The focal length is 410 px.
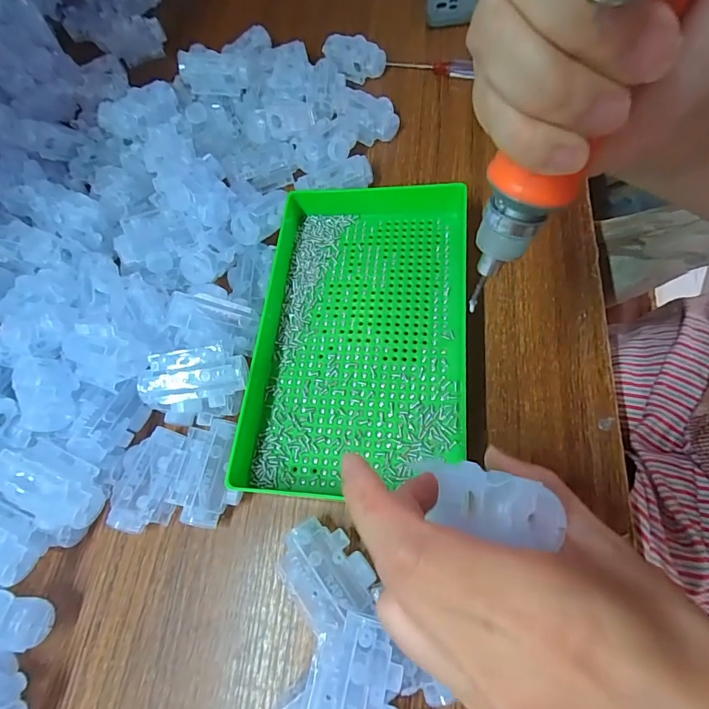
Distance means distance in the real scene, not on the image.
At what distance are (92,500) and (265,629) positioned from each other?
136mm

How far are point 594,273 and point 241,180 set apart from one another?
308 millimetres

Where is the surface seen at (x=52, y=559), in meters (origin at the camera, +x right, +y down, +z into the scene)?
(-0.214, 0.145, 0.292)

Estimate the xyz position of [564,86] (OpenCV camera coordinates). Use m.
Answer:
(0.059, -0.075, 0.115)

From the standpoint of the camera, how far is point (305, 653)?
246 mm

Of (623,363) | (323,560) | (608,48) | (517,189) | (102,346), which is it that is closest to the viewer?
(608,48)

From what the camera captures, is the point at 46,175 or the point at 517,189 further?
the point at 46,175

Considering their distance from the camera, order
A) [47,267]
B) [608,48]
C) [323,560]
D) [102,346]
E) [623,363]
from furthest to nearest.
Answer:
[623,363]
[47,267]
[102,346]
[323,560]
[608,48]

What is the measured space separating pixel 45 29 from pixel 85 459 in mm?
552

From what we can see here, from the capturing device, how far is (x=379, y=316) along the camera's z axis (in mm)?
315

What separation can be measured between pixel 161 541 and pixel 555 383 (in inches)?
11.58

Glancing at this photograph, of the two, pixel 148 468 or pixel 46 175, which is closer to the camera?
pixel 148 468

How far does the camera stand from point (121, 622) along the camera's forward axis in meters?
0.269

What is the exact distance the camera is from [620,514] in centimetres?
24.8

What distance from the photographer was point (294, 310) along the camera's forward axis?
12.86 inches

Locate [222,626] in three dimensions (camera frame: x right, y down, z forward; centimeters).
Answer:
(-8.3, 17.1, 25.9)

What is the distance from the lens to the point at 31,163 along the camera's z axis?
40.4 centimetres

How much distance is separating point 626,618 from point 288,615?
0.206 m

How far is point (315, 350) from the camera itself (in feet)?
1.025

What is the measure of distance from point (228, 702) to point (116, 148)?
49.1 centimetres

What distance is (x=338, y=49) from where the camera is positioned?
42.9 cm

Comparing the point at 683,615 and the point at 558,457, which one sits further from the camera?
the point at 558,457

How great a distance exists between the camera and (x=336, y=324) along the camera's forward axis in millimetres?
318
